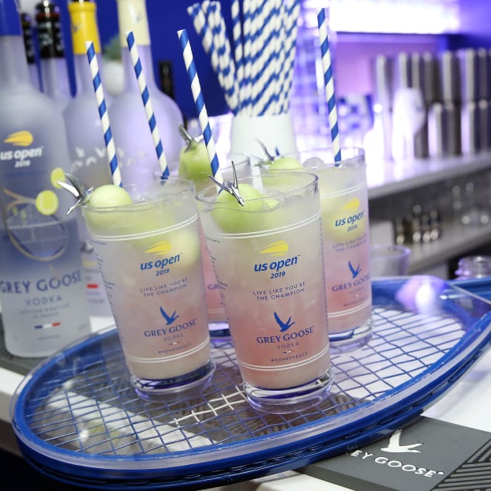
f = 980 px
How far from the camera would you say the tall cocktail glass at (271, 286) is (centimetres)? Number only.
59.8
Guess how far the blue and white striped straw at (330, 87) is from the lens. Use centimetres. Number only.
66.7
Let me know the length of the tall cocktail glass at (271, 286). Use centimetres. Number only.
14.6
